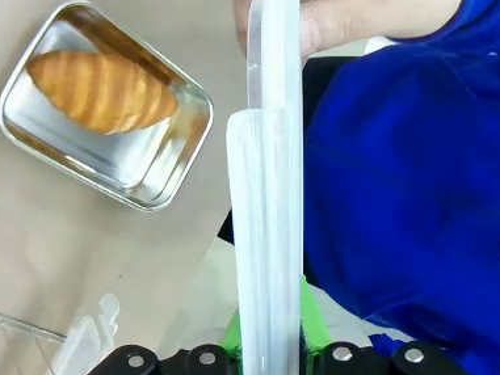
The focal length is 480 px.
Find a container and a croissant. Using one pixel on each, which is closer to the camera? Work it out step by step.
Container: pixel (138, 167), depth ~ 46.7 cm
Croissant: pixel (104, 91), depth ~ 39.0 cm
Compare the depths: 39.0 < 46.7
Closer to the camera: croissant
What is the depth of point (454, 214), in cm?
42.7
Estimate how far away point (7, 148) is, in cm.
38.1
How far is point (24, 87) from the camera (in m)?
0.379
